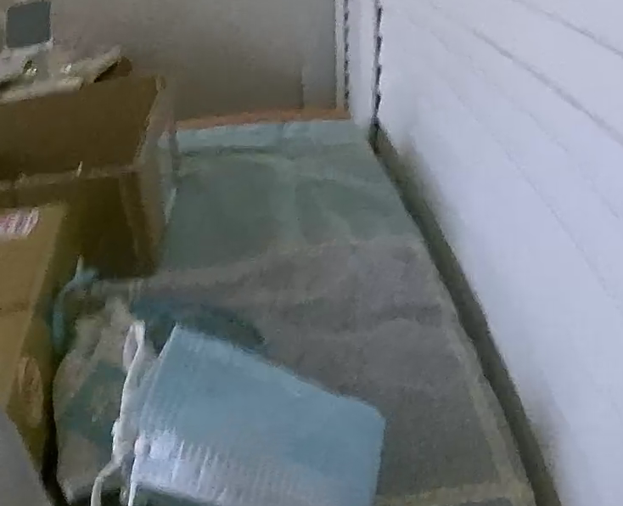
farther from viewpoint the point at x=63, y=409 vs the point at x=620, y=14: the point at x=63, y=409
farther from viewpoint the point at x=472, y=74 vs the point at x=39, y=172: the point at x=39, y=172
farther from viewpoint the point at x=576, y=486 vs the point at x=532, y=279: the point at x=532, y=279
the point at x=528, y=181 depth value: 0.244 m
